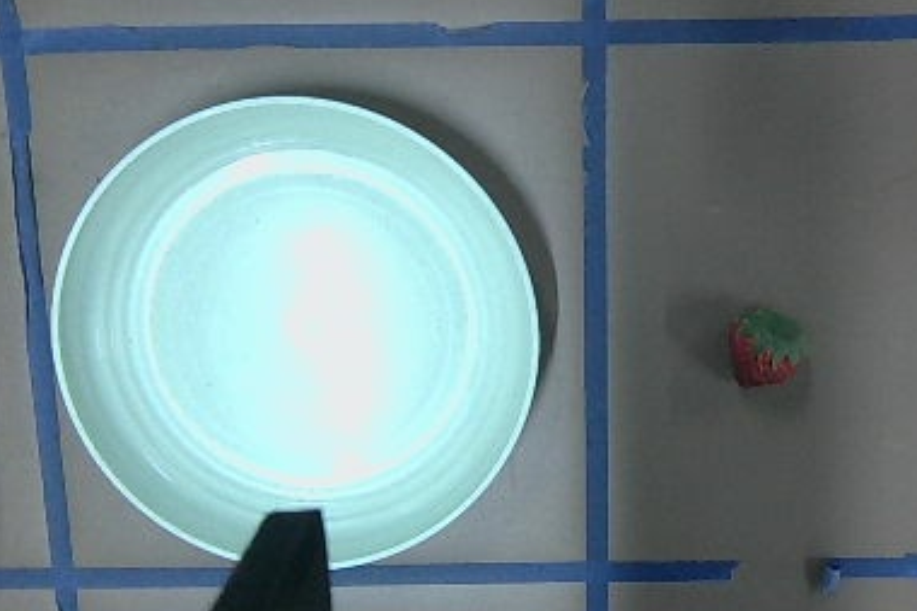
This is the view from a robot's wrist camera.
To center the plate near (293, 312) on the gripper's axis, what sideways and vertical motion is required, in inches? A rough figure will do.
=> 6 in to the left / 2 in down
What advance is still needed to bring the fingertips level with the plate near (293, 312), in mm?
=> approximately 308 mm
